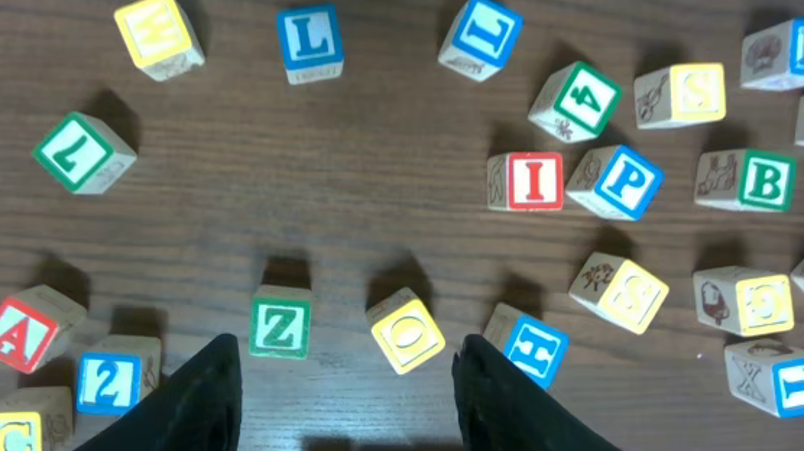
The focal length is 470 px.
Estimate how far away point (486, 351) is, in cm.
8.2
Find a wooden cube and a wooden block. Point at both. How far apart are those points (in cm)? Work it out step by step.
Wooden cube: at (404, 327), depth ≈ 23.8 cm
Wooden block: at (38, 318), depth ≈ 22.7 cm
Offset in the image plane ≈ 18.0 cm
Depth offset = 23.8 - 22.7 = 1.1 cm
Total distance = sqrt(offset in the image plane^2 + depth offset^2) = sqrt(18.0^2 + 1.1^2) = 18.0 cm
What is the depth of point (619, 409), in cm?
27.6
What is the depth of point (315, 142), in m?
0.27
